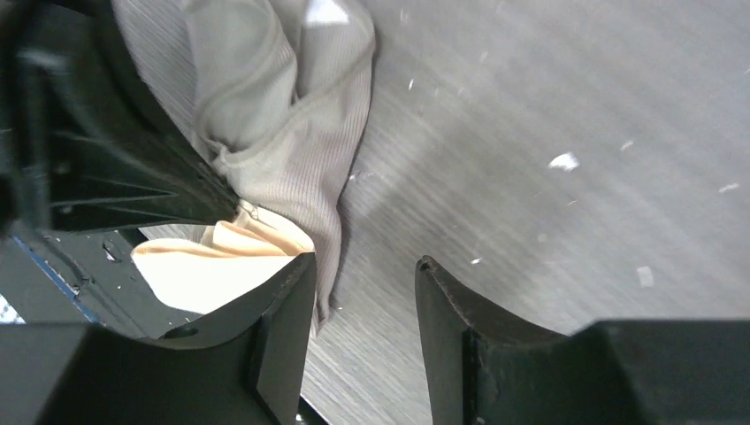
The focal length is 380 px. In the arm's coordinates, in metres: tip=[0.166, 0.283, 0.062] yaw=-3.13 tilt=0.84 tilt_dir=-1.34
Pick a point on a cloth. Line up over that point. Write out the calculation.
Cloth: at (282, 50)
Where the gripper would land: (389, 245)
Offset right in the picture ~ -0.049 m
Offset up in the picture ~ 0.098 m
Picture right, in the arm's axes = (cos(yaw), sin(yaw)) = (cos(-3.13), sin(-3.13)) = (-1.000, -0.012)
Picture up, in the arm's axes = (-sin(yaw), cos(yaw)) = (0.012, -1.000)
Move = offset right * picture right + offset up * picture up = -0.049 * (-1.000, -0.012) + 0.098 * (0.012, -1.000) = (0.050, -0.097) m
New position = tip + move = (0.166, 0.283) + (0.050, -0.097) = (0.216, 0.186) m
Length of the move = sqrt(0.050**2 + (-0.097)**2) = 0.109 m
Lined up before moving (within 0.02 m)? 0.109 >= 0.02, so no
